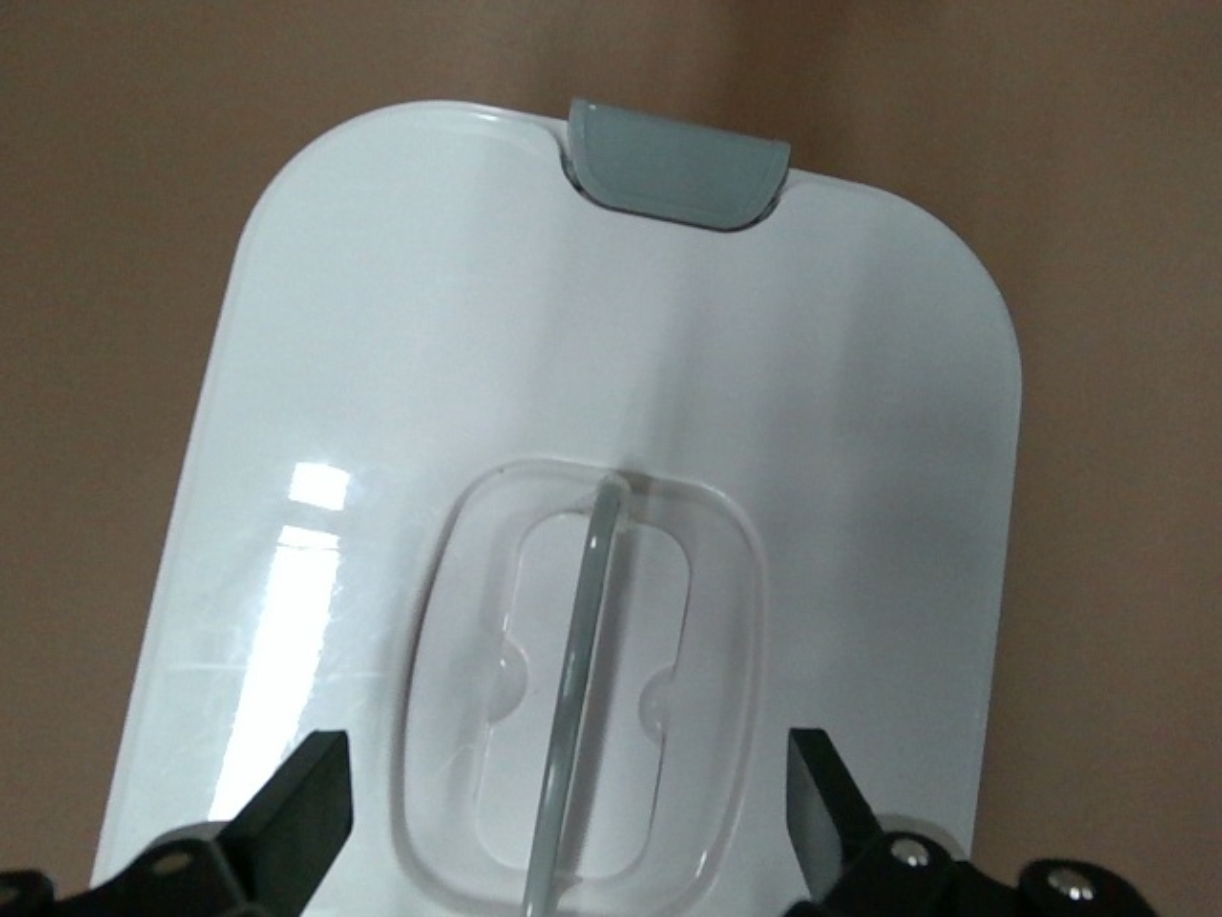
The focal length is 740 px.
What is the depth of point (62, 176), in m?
0.346
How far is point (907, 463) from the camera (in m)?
0.255
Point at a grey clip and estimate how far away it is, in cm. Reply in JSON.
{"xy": [638, 163], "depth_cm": 25.7}
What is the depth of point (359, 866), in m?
0.218
